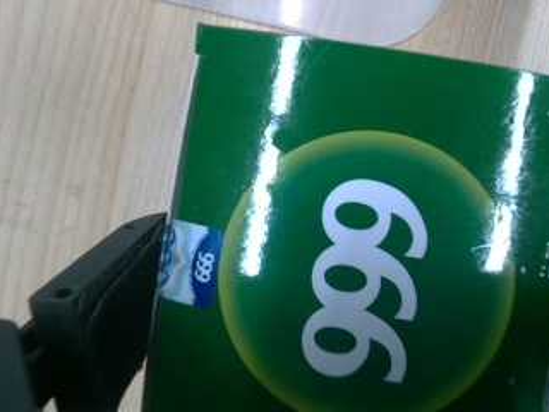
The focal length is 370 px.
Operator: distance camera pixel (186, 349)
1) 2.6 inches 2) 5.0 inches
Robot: 1
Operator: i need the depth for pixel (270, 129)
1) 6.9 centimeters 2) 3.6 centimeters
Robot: 1
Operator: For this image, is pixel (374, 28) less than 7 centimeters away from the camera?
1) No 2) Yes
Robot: 1
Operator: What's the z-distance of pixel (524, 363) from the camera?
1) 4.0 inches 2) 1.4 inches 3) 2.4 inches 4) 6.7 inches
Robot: 3
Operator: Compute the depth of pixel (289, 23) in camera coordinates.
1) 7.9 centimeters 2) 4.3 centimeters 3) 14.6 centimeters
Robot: 3
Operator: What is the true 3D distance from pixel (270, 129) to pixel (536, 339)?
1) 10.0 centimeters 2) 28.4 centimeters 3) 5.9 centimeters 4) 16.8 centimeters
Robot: 3
